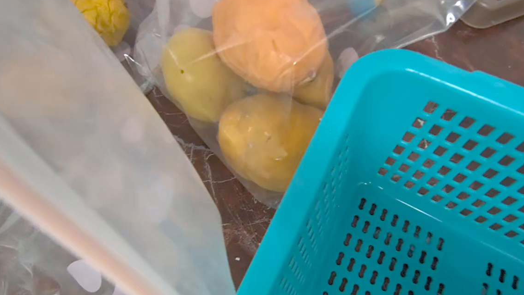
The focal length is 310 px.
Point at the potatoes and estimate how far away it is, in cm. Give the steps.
Pixel: (200, 78)
Edge pixels: (172, 37), (222, 111)
Apparent size = √((222 - 172)² + (111 - 37)²) = 89 px
True size ≈ 6.0 cm
Depth = focal length · true size / apparent size = 310 · 6.0 / 89 = 20.9 cm
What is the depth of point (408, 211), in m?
0.247
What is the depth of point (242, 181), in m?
0.245
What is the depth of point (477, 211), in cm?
22.2
